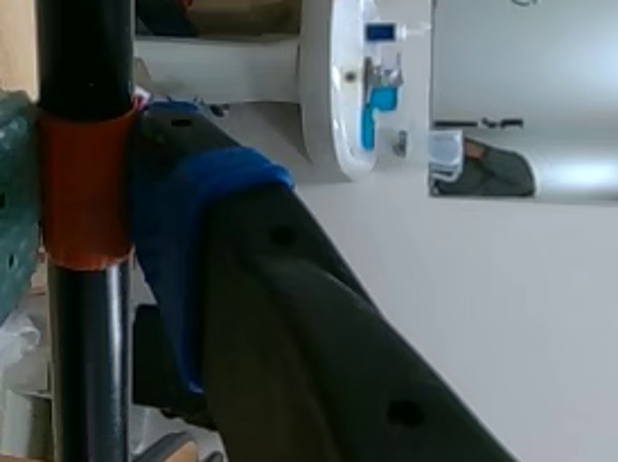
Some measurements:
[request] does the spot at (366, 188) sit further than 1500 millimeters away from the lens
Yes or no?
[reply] yes
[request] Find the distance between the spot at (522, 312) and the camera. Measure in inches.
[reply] 94.1 inches
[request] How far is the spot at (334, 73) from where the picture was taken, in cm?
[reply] 215.6 centimeters
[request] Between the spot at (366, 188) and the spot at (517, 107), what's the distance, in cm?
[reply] 45.2 centimeters
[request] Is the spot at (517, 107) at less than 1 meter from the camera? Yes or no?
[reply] no
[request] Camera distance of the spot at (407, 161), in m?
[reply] 2.461 meters
